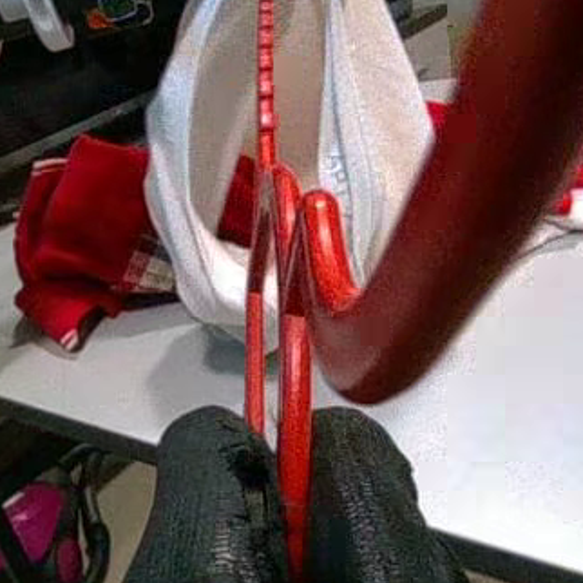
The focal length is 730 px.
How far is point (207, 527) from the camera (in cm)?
6.7
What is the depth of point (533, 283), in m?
0.38
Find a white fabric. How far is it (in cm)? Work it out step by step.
Location: (350, 104)
Opposite edges: (148, 171), (414, 76)
Size in pixels = sqrt((414 - 148)^2 + (171 - 76)^2) = 282 px
Real size ≈ 11.8 cm
Distance = focal length * real size / size in pixels = 730 * 11.8 / 282 = 30.5 cm
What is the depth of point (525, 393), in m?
0.31
